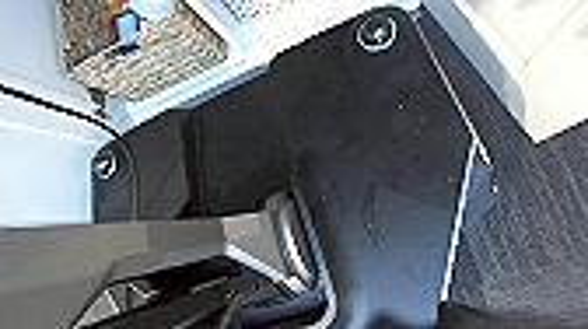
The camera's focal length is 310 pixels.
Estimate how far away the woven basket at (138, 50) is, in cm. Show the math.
Actual size ≈ 36.7 cm
Opposite edges: (64, 50), (225, 50)
Size in pixels = 225 − 64 = 161 px
Depth = focal length × actual size / size in pixels = 310 × 36.7 / 161 = 70.7 cm
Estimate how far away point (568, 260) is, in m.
0.552
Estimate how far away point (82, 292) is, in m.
0.145
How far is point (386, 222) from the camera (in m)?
0.390
